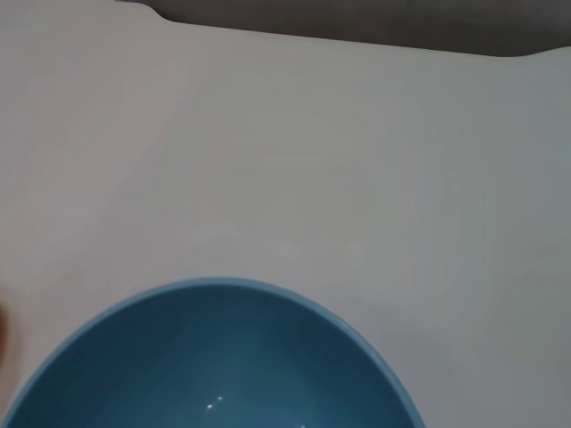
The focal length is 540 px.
[request] Is it the point at (19, 55) or the table near (312, 160) that's closer to the camera? Answer in a sentence.
[reply] Looking at the point at (19, 55) and the table near (312, 160), the camera sits closer to the table near (312, 160).
[request] need distance the point at (424, 85) to the table near (312, 160)
A rough figure will do. Answer in a sentence.
[reply] The 3D distance between the point at (424, 85) and the table near (312, 160) comes to 112 mm.
[request] What's the distance from my viewpoint to the point at (424, 85)? A rough figure will do. Answer in a sentence.
[reply] The point at (424, 85) lies at roughly 417 mm from the camera.
